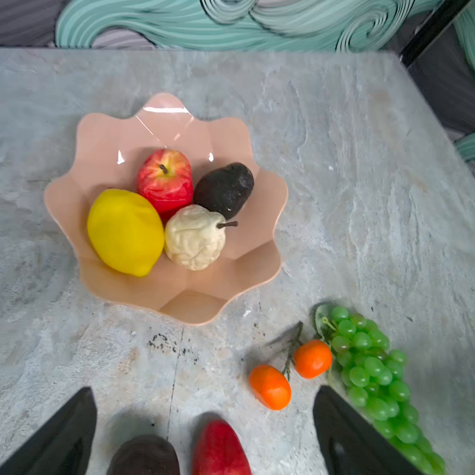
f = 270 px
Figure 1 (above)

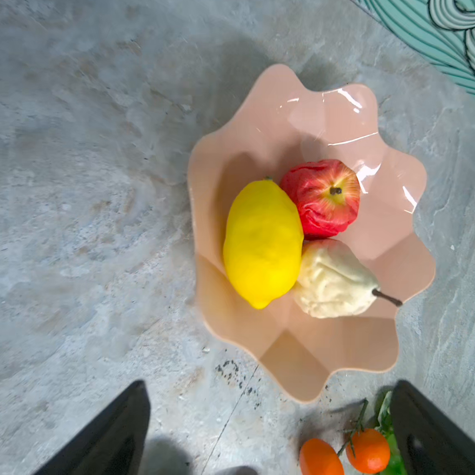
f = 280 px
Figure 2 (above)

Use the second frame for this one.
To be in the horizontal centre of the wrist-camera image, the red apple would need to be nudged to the left.
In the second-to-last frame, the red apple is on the left.
